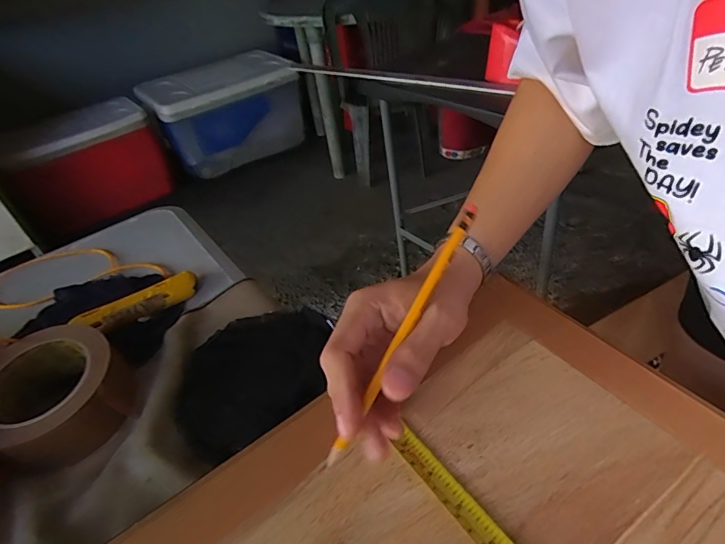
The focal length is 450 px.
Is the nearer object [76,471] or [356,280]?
[76,471]

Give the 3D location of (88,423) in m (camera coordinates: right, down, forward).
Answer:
(-0.215, 0.119, 0.365)

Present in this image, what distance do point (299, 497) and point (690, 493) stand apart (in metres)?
0.233

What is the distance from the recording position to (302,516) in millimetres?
272

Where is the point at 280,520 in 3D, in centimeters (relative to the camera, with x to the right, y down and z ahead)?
(-4.8, 14.9, 27.2)

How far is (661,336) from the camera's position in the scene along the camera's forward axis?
1.064 meters

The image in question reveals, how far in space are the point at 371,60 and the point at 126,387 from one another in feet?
5.319

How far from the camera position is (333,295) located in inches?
61.85

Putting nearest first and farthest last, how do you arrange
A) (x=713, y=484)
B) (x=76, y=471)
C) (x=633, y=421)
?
(x=713, y=484) < (x=633, y=421) < (x=76, y=471)

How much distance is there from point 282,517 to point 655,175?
0.292 meters

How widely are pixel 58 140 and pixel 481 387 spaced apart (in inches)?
82.89

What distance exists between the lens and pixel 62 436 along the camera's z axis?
354 mm

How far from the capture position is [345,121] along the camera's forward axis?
6.665 ft

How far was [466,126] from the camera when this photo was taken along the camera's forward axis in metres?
1.426

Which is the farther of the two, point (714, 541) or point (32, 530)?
point (32, 530)

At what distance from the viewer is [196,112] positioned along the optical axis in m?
2.138

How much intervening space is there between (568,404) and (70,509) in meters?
0.369

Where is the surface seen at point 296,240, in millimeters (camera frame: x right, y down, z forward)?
(-287, -137, 1987)

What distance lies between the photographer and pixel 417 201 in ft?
6.679

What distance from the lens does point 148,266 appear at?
546 mm

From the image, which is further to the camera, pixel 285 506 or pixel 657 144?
pixel 285 506

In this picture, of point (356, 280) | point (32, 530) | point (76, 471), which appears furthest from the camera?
point (356, 280)

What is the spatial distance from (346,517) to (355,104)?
72.34 inches
